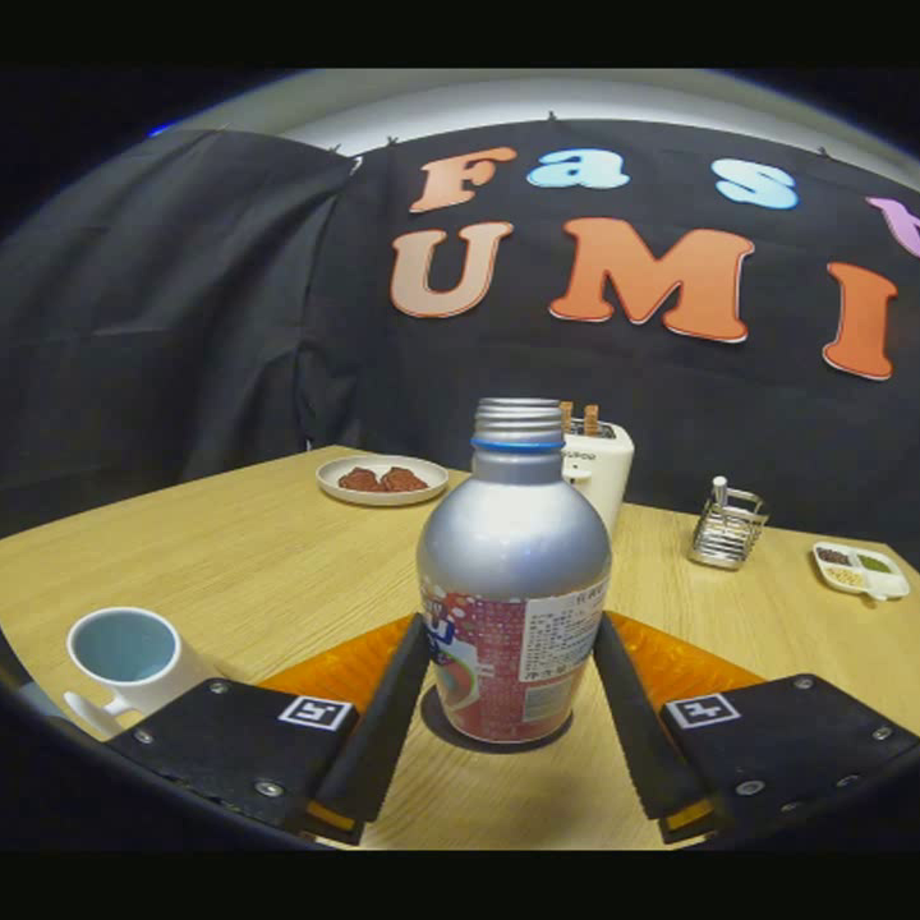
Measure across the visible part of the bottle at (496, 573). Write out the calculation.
Physical size ≈ 5.7 cm
Edge pixels: (419, 573), (608, 573)
Size in the image = 608 − 419 = 189 px
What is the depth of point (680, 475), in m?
0.69
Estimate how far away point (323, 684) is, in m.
0.09
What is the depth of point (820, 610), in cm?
32.3
